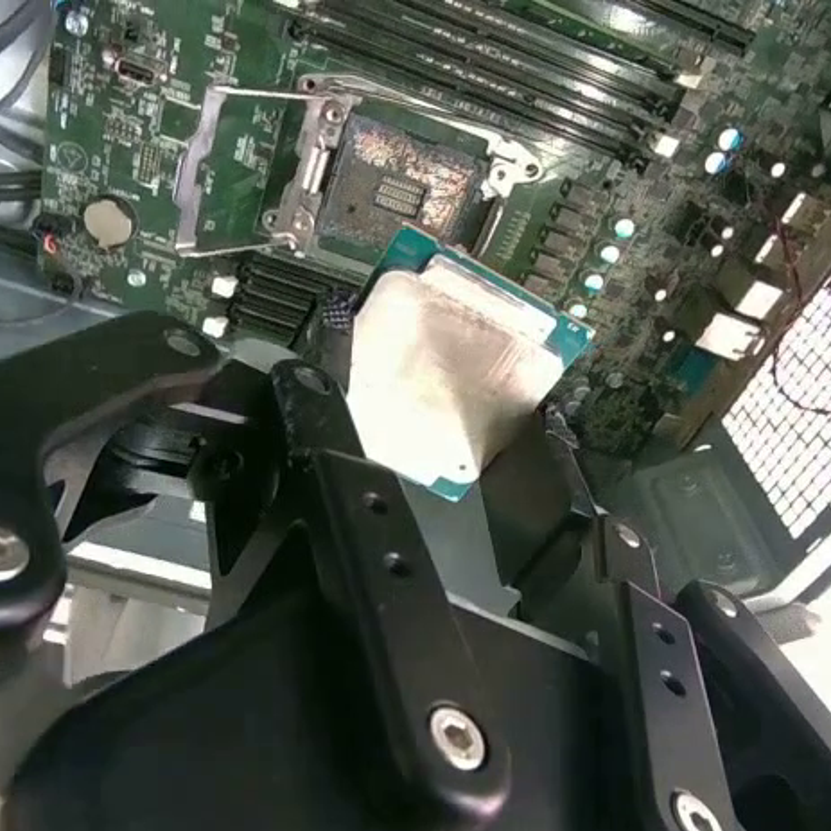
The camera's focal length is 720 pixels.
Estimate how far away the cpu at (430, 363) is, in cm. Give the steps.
Actual span ≈ 4.1 cm
Edges: (353, 319), (522, 416)
Span in pixels = √((522 − 353)² + (416 − 319)²) = 195 px
Depth = focal length × actual span ÷ span in pixels = 720 × 4.1 ÷ 195 = 15.1 cm
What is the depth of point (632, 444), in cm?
36.8
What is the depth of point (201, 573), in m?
0.22
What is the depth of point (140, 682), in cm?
6.1
